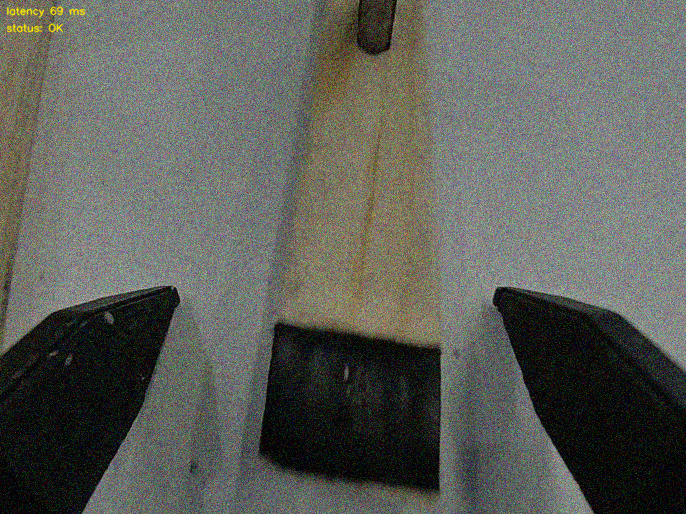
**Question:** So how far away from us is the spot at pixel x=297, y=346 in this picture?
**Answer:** Approximately 8.4 centimeters.

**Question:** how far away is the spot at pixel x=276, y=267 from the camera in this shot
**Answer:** Estimated at 10.6 centimeters.

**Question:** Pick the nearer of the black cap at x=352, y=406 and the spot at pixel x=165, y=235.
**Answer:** Should be the black cap at x=352, y=406.

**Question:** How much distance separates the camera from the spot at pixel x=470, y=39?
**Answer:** About 14.2 centimeters.

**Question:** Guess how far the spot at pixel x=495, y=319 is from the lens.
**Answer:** Depth: 10.3 centimeters.

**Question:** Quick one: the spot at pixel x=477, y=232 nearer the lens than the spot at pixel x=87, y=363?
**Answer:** No

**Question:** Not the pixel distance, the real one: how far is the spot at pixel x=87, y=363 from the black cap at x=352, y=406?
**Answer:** Somewhere around 5.6 centimeters.

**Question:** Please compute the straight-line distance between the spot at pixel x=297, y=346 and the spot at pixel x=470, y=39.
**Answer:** Looks like 15.1 centimeters.

